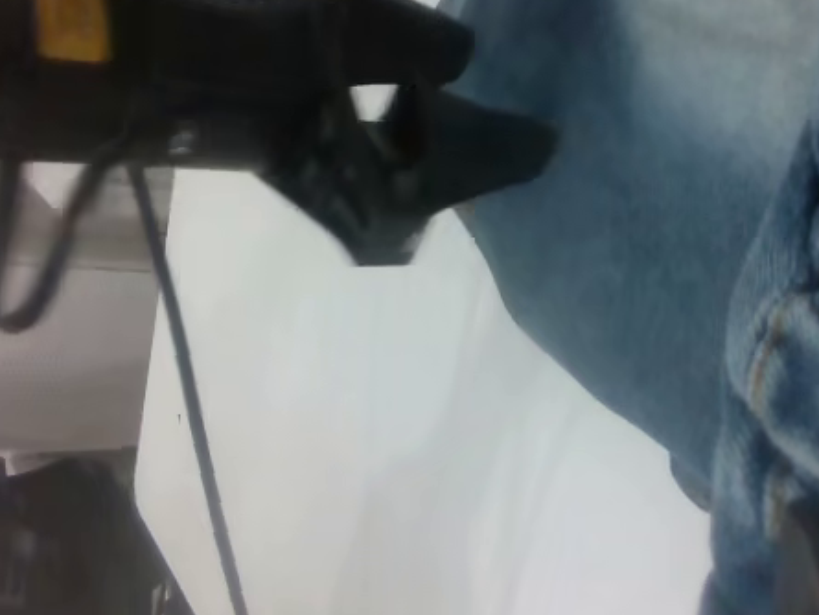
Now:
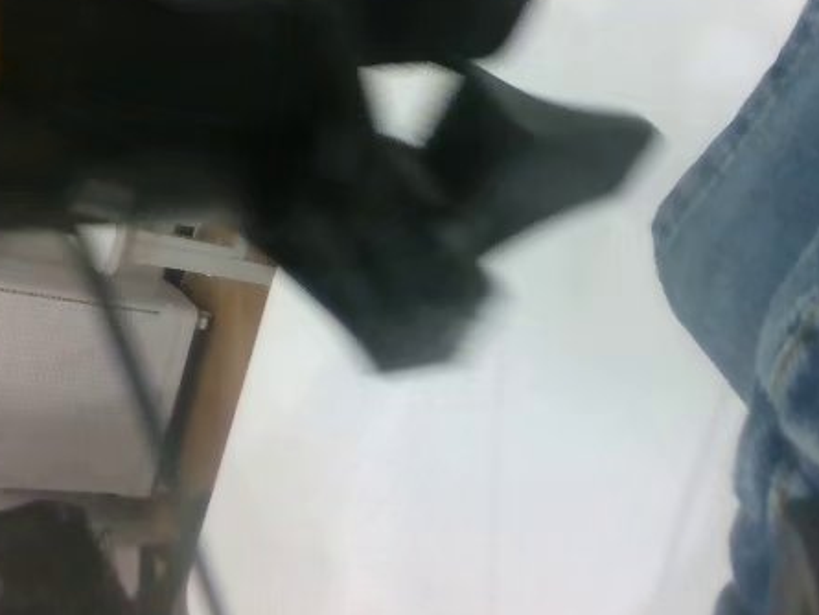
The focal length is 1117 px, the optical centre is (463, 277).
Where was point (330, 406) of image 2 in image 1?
[220, 304]
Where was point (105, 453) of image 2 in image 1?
[129, 410]
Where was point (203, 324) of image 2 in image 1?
hidden
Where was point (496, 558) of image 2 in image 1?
[339, 408]
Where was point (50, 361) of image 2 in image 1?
[63, 327]
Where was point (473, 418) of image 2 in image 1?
[317, 292]
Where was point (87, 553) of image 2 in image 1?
[117, 503]
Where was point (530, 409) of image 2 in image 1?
[354, 274]
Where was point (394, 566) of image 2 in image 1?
[274, 432]
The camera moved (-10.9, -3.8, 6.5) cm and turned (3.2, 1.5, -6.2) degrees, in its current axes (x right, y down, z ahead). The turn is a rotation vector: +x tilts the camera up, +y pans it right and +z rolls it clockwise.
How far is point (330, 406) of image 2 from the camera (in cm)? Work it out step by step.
Match in image 1: (220, 304)
Lens distortion: small
Without the rotation = (220, 304) rotated by (-3.2, -1.5, 6.2) degrees = (184, 339)
Shift in x = 184 - 330 = -146 px
Pixels from centre = 184 - 463 = -279 px
Depth = (focal length × move right - pixels from centre × move ahead) / shift = (1117 × (-10.9) - (-279) × 6.5) / (-146) = (-12175.3 - (-1813.5)) / (-146) = -10361.8 / (-146) = 71.0 cm
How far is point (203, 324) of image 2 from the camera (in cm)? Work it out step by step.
Match in image 1: hidden, so can't triangulate
Estimated depth ≈ 326.0 cm
